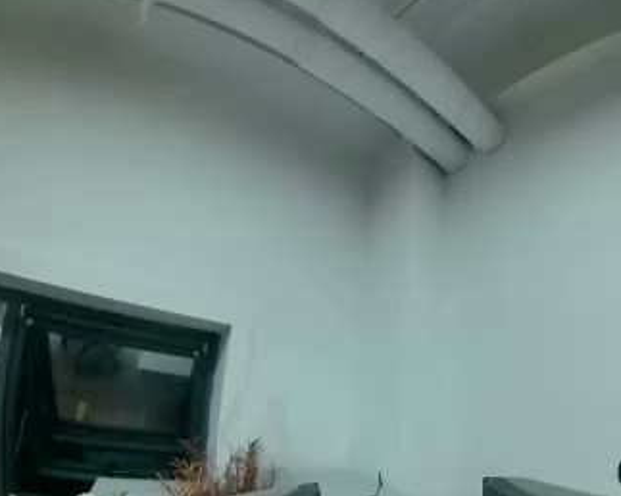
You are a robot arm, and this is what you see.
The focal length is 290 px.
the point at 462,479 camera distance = 0.753 metres
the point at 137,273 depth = 1.081 metres
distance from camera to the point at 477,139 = 1.247 metres
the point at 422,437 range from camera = 0.883 metres
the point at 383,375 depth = 1.098 metres
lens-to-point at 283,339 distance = 1.217 metres
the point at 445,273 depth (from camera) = 1.240 metres
